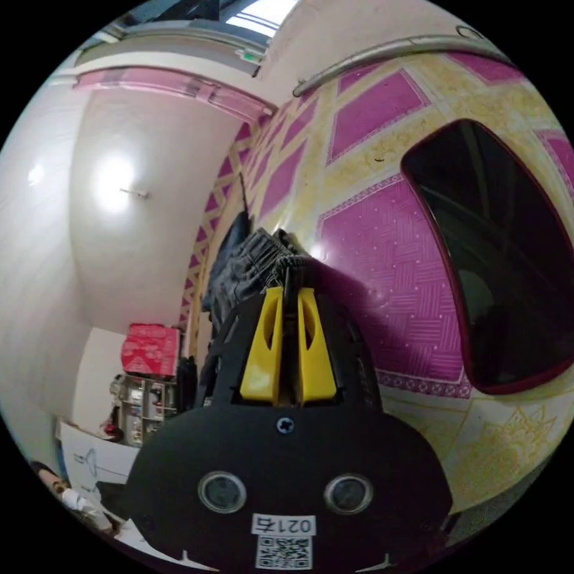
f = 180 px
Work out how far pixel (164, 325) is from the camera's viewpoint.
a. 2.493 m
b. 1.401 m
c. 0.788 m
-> a
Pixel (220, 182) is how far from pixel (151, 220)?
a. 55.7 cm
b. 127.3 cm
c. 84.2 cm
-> c
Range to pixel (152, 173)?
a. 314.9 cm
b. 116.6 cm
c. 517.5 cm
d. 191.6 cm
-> b
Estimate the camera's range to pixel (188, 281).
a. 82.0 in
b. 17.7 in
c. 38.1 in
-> a
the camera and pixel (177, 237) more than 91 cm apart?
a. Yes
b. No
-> a
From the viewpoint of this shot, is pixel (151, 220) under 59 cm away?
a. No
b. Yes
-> a
